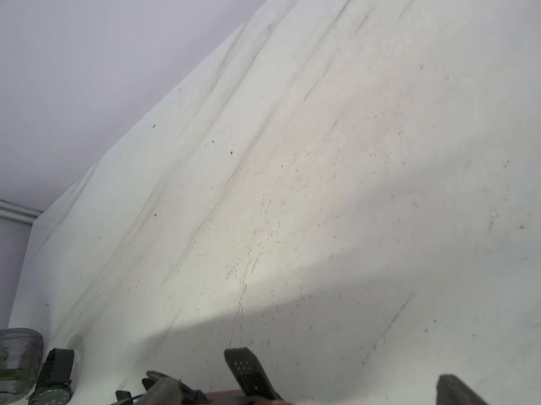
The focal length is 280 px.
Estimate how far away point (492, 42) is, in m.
0.20
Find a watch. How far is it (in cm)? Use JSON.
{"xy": [51, 395], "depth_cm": 35.0}
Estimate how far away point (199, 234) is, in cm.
31.6
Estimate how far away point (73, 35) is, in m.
0.39
